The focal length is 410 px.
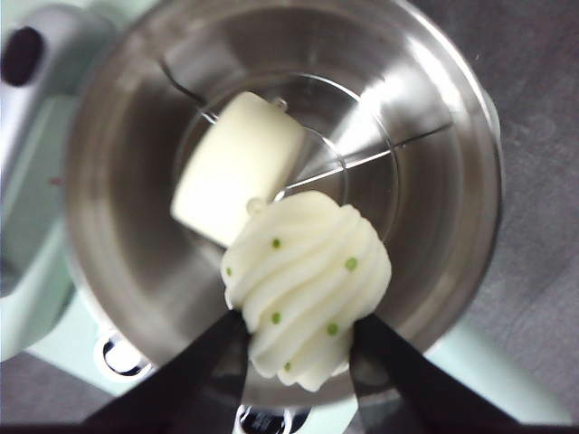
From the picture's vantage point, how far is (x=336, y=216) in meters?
0.11

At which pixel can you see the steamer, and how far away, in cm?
[434,136], 15.3 cm

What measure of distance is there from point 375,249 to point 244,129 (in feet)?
0.25

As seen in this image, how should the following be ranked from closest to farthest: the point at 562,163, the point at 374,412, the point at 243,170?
the point at 374,412, the point at 243,170, the point at 562,163

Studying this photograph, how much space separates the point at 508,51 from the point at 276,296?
25.0 centimetres

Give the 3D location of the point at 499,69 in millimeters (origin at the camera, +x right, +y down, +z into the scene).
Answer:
(131, -95, 265)

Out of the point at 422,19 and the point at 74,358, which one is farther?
the point at 74,358

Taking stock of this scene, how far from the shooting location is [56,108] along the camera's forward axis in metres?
0.17

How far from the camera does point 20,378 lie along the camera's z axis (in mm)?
316

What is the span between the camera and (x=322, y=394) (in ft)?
0.50

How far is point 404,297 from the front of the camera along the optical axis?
162mm

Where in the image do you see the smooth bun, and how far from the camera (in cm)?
(237,168), 15.9 cm

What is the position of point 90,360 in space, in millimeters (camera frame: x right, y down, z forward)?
(-126, 89, 251)

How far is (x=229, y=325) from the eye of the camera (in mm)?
103

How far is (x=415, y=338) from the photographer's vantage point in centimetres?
15.0

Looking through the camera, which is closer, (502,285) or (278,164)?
(278,164)

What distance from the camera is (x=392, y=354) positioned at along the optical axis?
88 mm

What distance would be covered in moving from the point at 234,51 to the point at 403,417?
14.5 centimetres

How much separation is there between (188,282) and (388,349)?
11.2 cm
